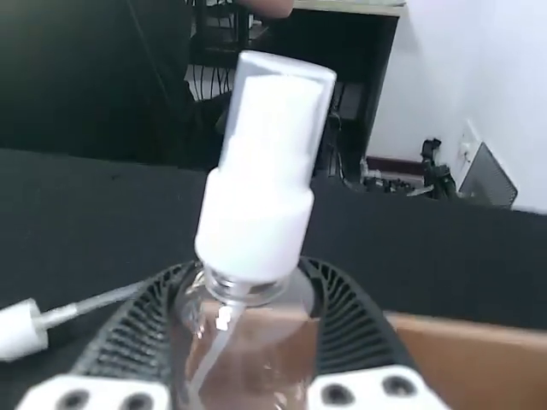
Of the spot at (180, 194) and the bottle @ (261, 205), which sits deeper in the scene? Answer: That would be the spot at (180, 194).
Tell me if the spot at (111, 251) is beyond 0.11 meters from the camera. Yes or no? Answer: yes
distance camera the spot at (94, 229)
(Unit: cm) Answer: 26 centimeters or so.
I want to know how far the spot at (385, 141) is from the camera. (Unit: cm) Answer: That's 163 centimeters.
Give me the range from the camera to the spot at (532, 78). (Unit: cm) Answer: Roughly 95 centimeters from the viewpoint.
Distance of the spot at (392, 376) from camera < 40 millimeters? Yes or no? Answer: no
